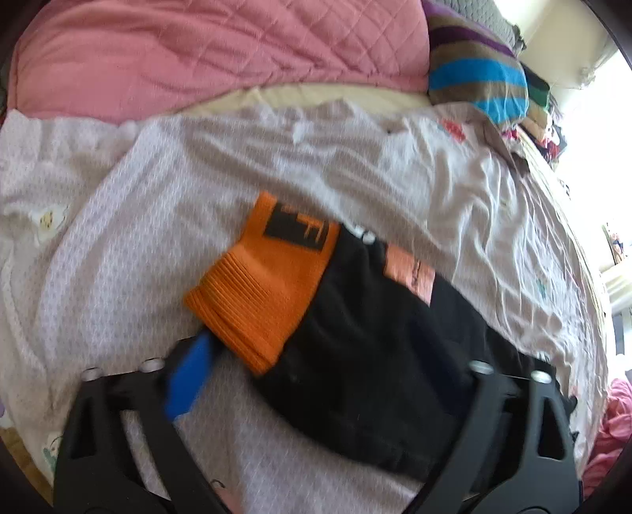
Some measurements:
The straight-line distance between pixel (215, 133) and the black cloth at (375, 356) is 17 centimetres.
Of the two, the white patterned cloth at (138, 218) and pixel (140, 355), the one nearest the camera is pixel (140, 355).
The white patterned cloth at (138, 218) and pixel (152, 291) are 4 centimetres apart.
